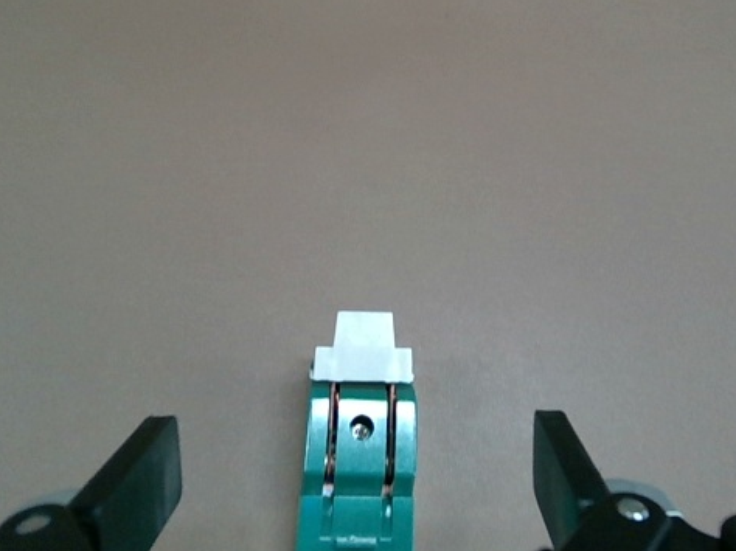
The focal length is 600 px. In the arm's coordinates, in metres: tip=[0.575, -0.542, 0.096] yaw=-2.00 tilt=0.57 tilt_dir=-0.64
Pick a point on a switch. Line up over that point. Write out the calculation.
Switch: pixel (362, 460)
Going straight down, the gripper lands at: (350, 443)
Offset right in the picture ~ 0.004 m
Offset up in the picture ~ -0.005 m
Picture right, in the arm's axes = (cos(yaw), sin(yaw)) = (cos(-2.00), sin(-2.00)) = (-0.416, -0.909)
Picture up, in the arm's axes = (-sin(yaw), cos(yaw)) = (0.909, -0.416)
Move = offset right * picture right + offset up * picture up = 0.004 * (-0.416, -0.909) + (-0.005) * (0.909, -0.416) = (-0.006, -0.002) m
Target = tip + move = (0.575, -0.542) + (-0.006, -0.002) = (0.569, -0.544) m
Distance to move = sqrt((-0.006)**2 + (-0.002)**2) = 0.006 m
Lined up already (within 0.02 m)? 0.006 < 0.02, so yes
